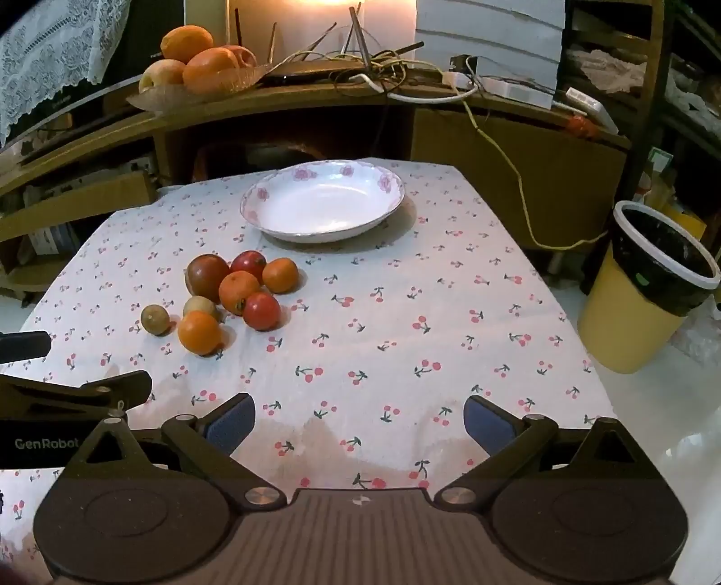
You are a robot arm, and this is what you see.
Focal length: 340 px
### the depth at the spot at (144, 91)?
31 cm.

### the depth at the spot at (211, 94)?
37 cm.

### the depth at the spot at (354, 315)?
27 cm.

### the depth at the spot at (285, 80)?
46 cm.

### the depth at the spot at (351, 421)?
20 cm.

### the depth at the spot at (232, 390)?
22 cm.

